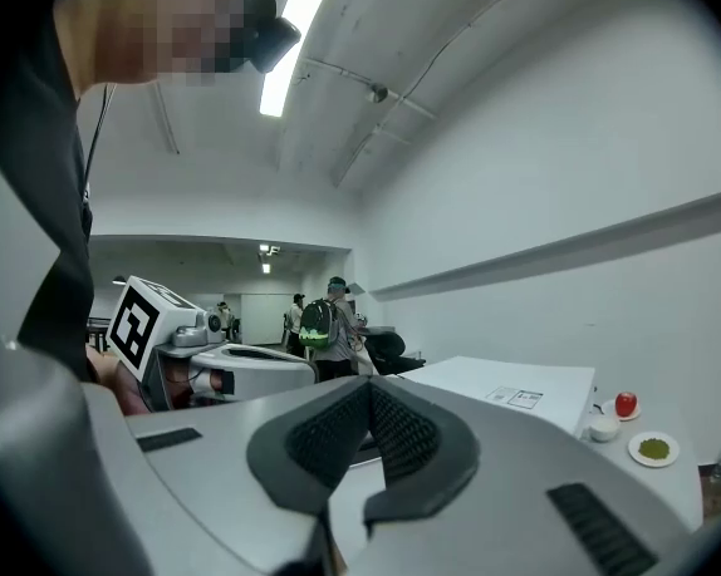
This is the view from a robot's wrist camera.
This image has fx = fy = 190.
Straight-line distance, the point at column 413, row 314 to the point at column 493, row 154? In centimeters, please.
Approx. 169.6 centimeters.
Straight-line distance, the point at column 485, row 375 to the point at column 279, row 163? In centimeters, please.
Approx. 303.3 centimeters.
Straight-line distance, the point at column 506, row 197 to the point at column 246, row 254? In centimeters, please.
Approx. 571.7 centimeters.
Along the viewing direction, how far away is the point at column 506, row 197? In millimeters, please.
Approx. 998 millimeters.
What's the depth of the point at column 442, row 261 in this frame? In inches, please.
Approx. 61.3 inches.
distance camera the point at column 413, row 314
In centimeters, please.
Approx. 207.5 centimeters.
